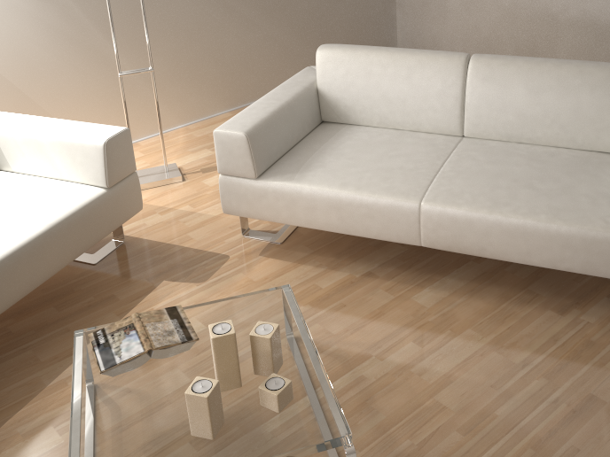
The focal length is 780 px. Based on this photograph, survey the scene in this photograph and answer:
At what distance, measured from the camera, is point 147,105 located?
15.0ft

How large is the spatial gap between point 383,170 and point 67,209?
4.02 ft

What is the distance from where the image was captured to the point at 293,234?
3.54 meters

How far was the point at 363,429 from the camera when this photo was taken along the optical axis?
2.48m

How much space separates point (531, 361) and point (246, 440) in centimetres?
105

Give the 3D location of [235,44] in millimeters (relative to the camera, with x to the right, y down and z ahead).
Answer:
(-443, -1147, 4806)

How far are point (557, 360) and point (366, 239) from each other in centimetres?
105

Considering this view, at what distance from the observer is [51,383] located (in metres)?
2.81

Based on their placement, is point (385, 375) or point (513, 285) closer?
point (385, 375)

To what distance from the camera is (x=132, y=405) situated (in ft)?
7.53

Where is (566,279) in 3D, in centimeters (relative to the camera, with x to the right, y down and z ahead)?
(102, 20, 305)

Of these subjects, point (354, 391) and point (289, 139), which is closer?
point (354, 391)

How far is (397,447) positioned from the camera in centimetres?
241

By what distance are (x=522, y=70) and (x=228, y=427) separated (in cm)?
187

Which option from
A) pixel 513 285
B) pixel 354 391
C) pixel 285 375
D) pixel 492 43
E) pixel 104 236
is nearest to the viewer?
pixel 285 375

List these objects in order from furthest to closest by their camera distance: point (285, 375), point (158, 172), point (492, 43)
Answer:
1. point (492, 43)
2. point (158, 172)
3. point (285, 375)

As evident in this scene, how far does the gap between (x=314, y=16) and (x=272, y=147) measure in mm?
2167

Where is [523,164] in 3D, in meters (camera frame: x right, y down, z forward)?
(0.87, -0.25, 3.05)

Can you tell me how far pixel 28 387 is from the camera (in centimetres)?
280

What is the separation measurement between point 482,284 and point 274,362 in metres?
1.10

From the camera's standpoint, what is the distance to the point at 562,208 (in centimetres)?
274

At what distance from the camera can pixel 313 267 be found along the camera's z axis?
10.8 feet

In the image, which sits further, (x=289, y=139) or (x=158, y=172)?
(x=158, y=172)
